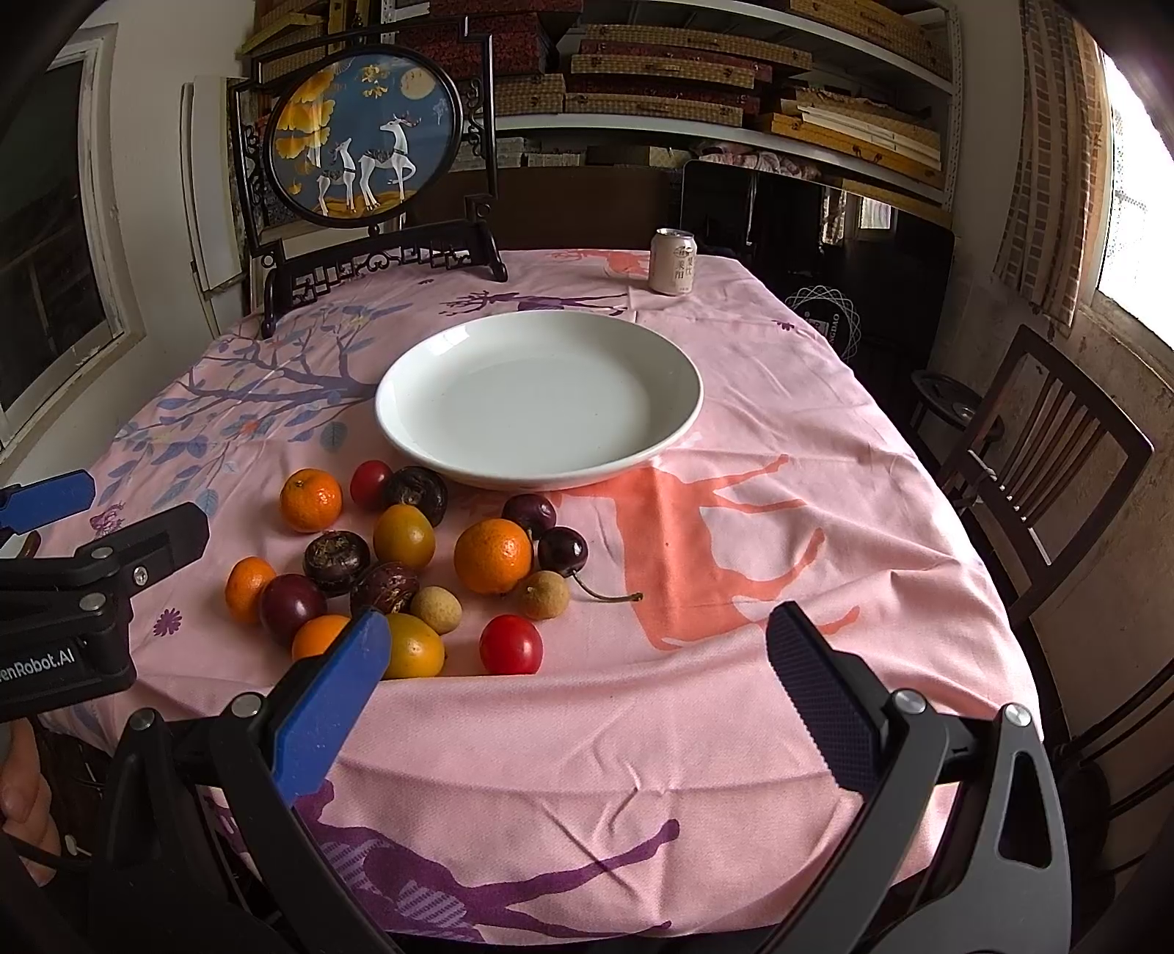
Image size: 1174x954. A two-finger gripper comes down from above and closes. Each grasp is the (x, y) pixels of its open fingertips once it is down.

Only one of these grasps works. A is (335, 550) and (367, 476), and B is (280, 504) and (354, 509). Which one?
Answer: B

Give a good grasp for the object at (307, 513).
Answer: [[282, 550], [340, 471]]

